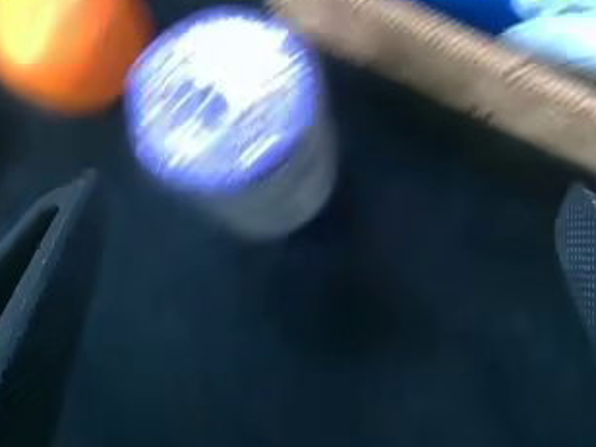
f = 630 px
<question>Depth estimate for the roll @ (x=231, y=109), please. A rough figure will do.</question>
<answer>0.21 metres.</answer>
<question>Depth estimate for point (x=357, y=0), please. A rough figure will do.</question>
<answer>0.26 metres.</answer>
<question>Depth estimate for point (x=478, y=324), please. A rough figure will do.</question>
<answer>0.30 metres.</answer>
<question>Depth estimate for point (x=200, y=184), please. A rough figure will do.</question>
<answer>0.21 metres.</answer>
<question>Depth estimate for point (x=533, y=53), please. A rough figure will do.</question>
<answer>0.27 metres.</answer>
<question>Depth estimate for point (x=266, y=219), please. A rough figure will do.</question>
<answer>0.27 metres.</answer>
